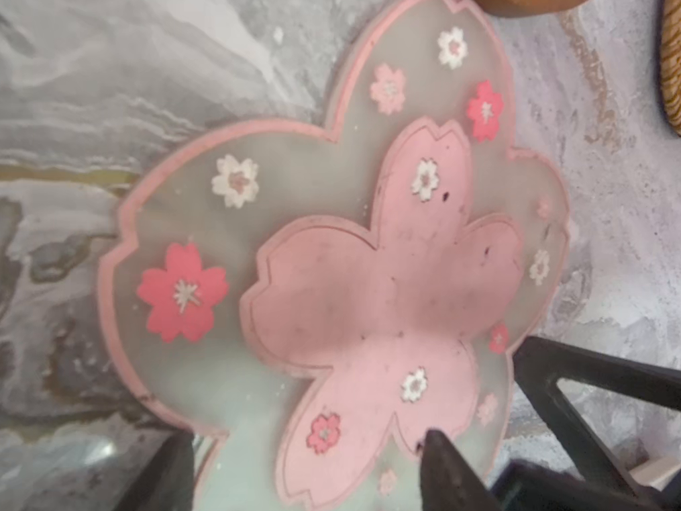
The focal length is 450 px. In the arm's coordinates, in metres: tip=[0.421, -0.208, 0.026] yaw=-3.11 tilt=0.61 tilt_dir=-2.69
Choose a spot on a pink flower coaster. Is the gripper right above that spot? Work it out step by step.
Pink flower coaster: at (349, 256)
Spot straight below the gripper: (268, 415)
Gap right in the image ≈ 0.022 m
Gap up in the image ≈ 0.032 m
Image right, in the arm's axes = (cos(yaw), sin(yaw)) = (cos(-3.11), sin(-3.11)) = (-1.000, -0.032)
Image up, in the arm's axes = (-sin(yaw), cos(yaw)) = (0.032, -1.000)
Move = gap right × image right + gap up × image up = 0.022 × (-1.000, -0.032) + 0.032 × (0.032, -1.000) = (-0.021, -0.033) m
Goal = tip + move = (0.421, -0.208) + (-0.021, -0.033) = (0.400, -0.241) m
Distance to move = √((-0.021)² + (-0.033)²) = 0.039 m
Lined up (within 0.02 m)? 0.039 ≥ 0.02, so no
